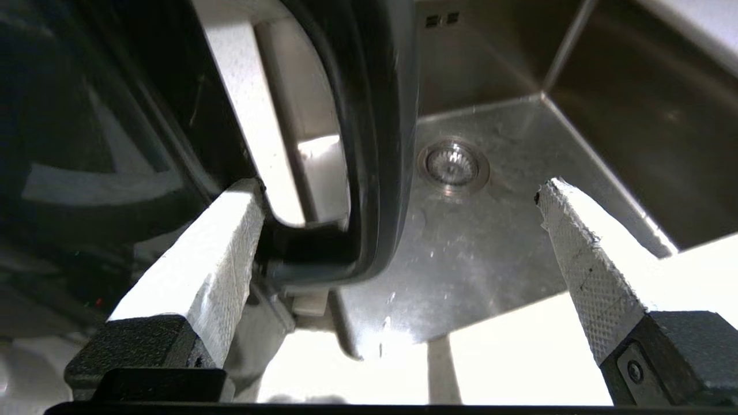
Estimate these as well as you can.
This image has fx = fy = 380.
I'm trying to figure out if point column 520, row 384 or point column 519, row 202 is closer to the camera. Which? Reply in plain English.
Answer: Point column 520, row 384 is closest.
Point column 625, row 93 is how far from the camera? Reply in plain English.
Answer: Maybe 54.9 cm.
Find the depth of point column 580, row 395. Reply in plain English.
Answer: The camera is 22.1 cm from point column 580, row 395.
